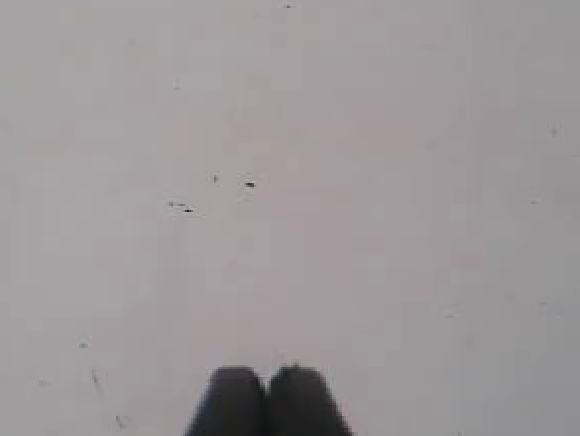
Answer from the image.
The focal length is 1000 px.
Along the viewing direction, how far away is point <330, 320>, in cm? Roughly 27.9 centimetres from the viewpoint.
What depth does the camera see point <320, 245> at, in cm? Roughly 29.8 centimetres from the viewpoint.
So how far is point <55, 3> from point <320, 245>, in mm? Around 166 millimetres.
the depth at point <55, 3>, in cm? It's 39.1 centimetres away.
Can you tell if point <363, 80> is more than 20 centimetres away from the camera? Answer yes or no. yes
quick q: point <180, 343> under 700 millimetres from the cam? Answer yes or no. yes
